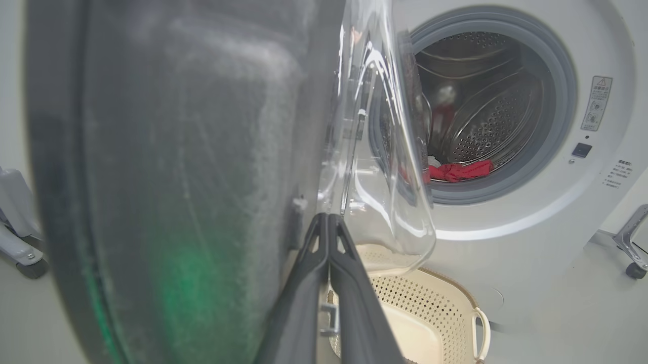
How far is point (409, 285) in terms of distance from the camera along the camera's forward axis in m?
0.561

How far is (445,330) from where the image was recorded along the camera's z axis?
0.483 m

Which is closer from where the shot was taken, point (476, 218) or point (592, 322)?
point (476, 218)

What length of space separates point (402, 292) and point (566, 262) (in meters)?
0.316

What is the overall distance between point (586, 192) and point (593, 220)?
0.169 ft

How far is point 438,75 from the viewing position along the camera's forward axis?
2.057 feet

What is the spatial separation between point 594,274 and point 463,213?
0.810 m

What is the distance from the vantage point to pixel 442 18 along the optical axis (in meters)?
0.353

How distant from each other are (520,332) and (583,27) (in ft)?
2.172

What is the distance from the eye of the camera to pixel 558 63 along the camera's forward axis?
1.076ft

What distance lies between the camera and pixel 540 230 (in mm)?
435

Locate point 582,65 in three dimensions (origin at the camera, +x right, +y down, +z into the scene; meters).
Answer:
(0.356, -0.176, 0.319)

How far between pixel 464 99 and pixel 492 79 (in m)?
0.075

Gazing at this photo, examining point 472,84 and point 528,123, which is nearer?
point 528,123

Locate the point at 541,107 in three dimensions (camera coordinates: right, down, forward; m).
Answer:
(0.363, -0.143, 0.399)

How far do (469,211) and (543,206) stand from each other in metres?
0.118

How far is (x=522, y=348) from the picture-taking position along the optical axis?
0.567m

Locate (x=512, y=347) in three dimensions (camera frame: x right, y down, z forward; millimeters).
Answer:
(446, 367, 565)

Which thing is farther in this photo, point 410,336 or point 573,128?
point 410,336

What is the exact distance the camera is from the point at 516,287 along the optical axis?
0.514 m

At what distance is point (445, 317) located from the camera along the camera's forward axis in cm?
49.6
